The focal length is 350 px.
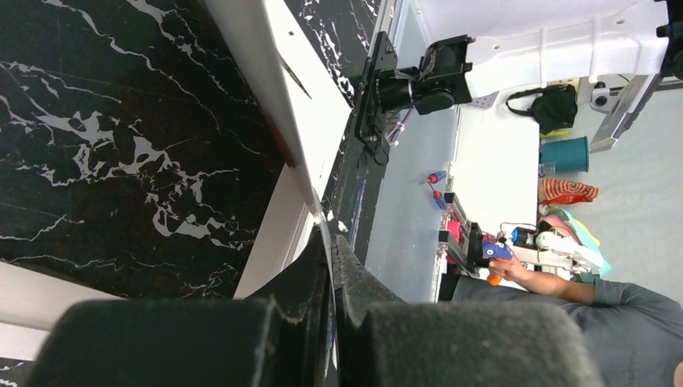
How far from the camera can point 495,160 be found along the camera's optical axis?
8.345 feet

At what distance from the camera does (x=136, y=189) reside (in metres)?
0.238

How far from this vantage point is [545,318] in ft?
0.107

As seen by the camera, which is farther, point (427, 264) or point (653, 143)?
point (653, 143)

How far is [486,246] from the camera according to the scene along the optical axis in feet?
3.440

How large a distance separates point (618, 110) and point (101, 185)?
0.981 m

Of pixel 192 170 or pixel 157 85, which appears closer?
pixel 157 85

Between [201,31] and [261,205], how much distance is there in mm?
159

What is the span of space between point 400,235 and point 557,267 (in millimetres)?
685

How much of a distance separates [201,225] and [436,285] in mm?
755

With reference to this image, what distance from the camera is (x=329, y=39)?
0.440m

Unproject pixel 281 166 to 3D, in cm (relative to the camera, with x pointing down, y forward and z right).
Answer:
(-3.2, 36.6, -5.6)

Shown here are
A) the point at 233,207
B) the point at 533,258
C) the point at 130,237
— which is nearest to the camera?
the point at 130,237

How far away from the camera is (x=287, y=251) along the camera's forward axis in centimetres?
36.6

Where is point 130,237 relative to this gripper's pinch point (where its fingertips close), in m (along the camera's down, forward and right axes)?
(0.010, 0.086, -0.137)

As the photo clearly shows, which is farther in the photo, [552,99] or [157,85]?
[552,99]

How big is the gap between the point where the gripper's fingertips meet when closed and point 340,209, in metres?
0.323

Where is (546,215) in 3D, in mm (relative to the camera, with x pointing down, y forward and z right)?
(127, 2368, 1449)

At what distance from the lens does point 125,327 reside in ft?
0.104

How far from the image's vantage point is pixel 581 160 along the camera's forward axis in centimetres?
242.1

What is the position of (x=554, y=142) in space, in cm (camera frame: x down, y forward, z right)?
(-40.7, 256.5, 163.1)

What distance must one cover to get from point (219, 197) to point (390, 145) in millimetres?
377

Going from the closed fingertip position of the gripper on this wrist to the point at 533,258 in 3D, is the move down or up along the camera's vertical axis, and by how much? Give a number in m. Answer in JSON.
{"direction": "down", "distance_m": 0.154}

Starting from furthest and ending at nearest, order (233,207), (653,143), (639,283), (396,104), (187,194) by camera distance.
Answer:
(653,143) > (639,283) > (396,104) > (233,207) > (187,194)

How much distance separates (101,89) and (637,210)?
2869 millimetres

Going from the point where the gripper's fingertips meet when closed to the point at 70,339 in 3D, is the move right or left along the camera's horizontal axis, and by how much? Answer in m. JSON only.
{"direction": "left", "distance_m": 0.022}

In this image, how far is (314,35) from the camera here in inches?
16.21
